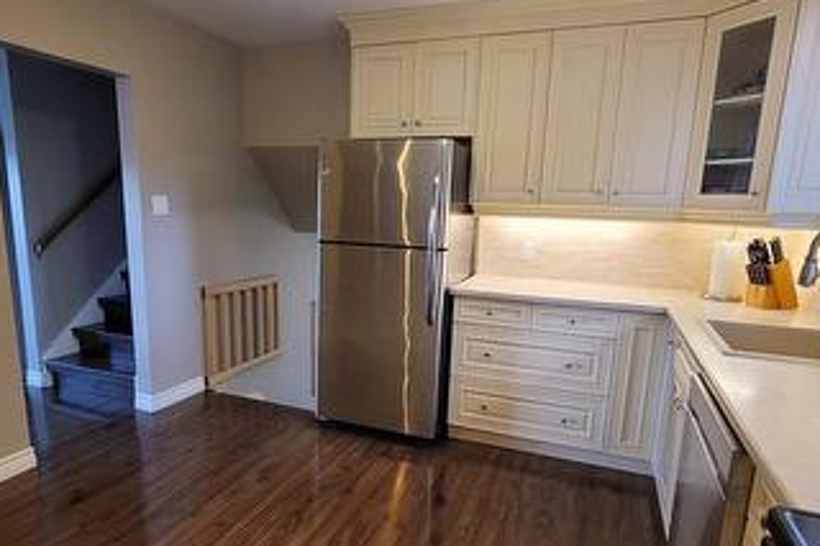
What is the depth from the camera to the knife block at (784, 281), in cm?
239.3
